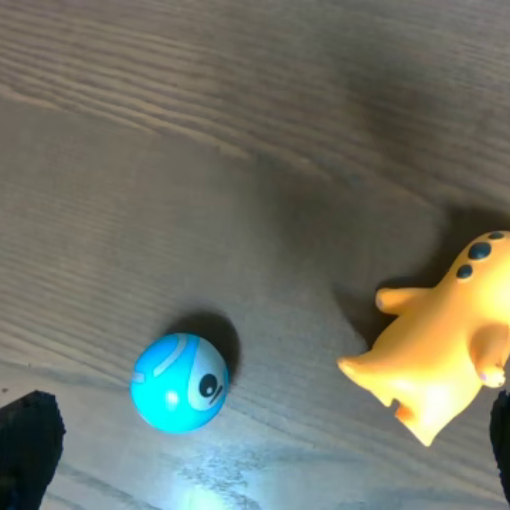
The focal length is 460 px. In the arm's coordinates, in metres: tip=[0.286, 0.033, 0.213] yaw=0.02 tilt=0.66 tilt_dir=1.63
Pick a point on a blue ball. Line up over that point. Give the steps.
Blue ball: pixel (180, 376)
Where the gripper would land: (276, 369)
Offset right in the image ≈ -0.054 m
Offset up in the image ≈ -0.002 m
Image right, in the arm's axes = (cos(yaw), sin(yaw)) = (cos(0.02), sin(0.02)) = (1.000, 0.020)
Image up, in the arm's axes = (-sin(yaw), cos(yaw)) = (-0.020, 1.000)
Move = offset right × image right + offset up × image up = -0.054 × (1.000, 0.020) + (-0.002) × (-0.020, 1.000) = (-0.054, -0.003) m
New position = tip + move = (0.286, 0.033) + (-0.054, -0.003) = (0.232, 0.030) m
Length of the move = √((-0.054)² + (-0.003)²) = 0.054 m
Lined up before the move (within 0.02 m)? 0.054 ≥ 0.02, so no
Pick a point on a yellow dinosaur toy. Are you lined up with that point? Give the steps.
Yellow dinosaur toy: pixel (439, 353)
Where the gripper would land: (276, 369)
Offset right in the image ≈ 0.090 m
Offset up in the image ≈ 0.013 m
Image right, in the arm's axes = (cos(yaw), sin(yaw)) = (cos(0.02), sin(0.02)) = (1.000, 0.020)
Image up, in the arm's axes = (-sin(yaw), cos(yaw)) = (-0.020, 1.000)
Move = offset right × image right + offset up × image up = 0.090 × (1.000, 0.020) + 0.013 × (-0.020, 1.000) = (0.090, 0.015) m
New position = tip + move = (0.286, 0.033) + (0.090, 0.015) = (0.376, 0.048) m
Length of the move = √(0.090² + 0.015²) = 0.091 m
Lined up (within 0.02 m)? 0.091 ≥ 0.02, so no
